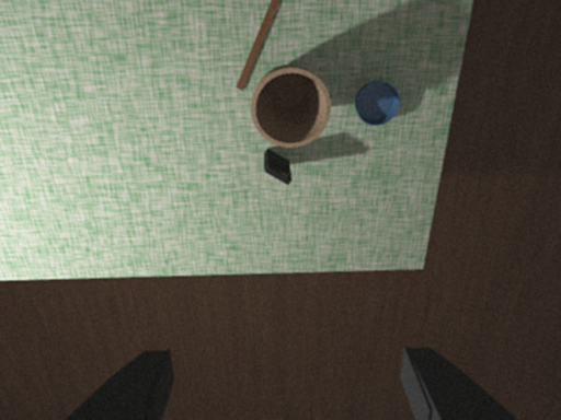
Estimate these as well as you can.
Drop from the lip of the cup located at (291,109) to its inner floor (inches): 3.4 in
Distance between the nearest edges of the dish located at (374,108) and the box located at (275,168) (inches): 4.1 in
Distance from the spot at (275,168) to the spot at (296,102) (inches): 3.5 in
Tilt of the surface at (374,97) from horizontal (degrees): 0 deg
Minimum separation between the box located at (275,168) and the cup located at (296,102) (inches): 1.5 in
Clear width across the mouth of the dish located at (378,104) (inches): 2.0 in
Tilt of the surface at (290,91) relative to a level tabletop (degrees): 0 deg
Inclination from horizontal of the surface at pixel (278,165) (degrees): 89 deg
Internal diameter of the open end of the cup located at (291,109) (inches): 2.8 in
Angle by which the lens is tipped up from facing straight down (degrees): 28 deg
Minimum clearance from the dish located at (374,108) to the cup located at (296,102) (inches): 2.0 in
